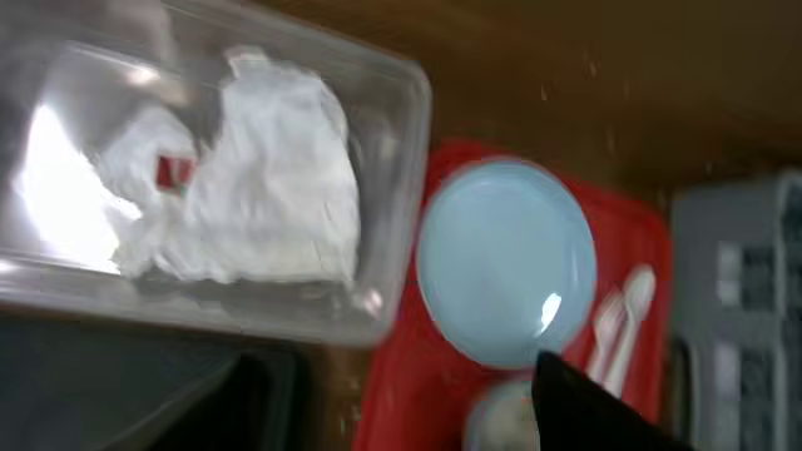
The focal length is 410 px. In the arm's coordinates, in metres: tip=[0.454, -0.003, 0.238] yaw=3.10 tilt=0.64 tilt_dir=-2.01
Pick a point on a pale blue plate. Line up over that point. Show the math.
Pale blue plate: at (505, 244)
Spot straight below the gripper: (314, 304)
Offset right in the picture ≈ 0.176 m
Offset up in the picture ≈ 0.055 m
Picture right, in the arm's axes = (cos(yaw), sin(yaw)) = (cos(3.10), sin(3.10)) = (-0.999, 0.042)
Picture up, in the arm's axes = (-sin(yaw), cos(yaw)) = (-0.042, -0.999)
Move = offset right · picture right + offset up · picture up = 0.176 · (-0.999, 0.042) + 0.055 · (-0.042, -0.999) = (-0.178, -0.048) m
New position = tip + move = (0.454, -0.003) + (-0.178, -0.048) = (0.276, -0.051) m
Length of the move = √((-0.178)² + (-0.048)²) = 0.184 m
Lined up before moving (within 0.02 m)? 0.184 ≥ 0.02, so no
